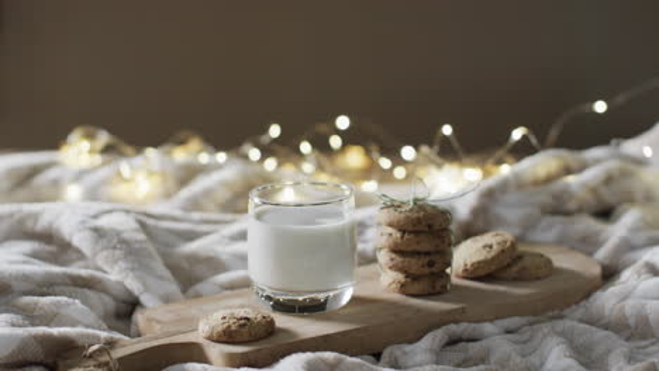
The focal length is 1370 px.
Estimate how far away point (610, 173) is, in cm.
123.4
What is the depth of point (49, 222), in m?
1.11
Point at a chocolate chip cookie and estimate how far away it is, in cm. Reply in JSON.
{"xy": [414, 218], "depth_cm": 101.4}
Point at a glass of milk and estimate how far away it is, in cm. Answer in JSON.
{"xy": [302, 245], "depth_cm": 99.1}
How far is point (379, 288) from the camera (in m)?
1.05
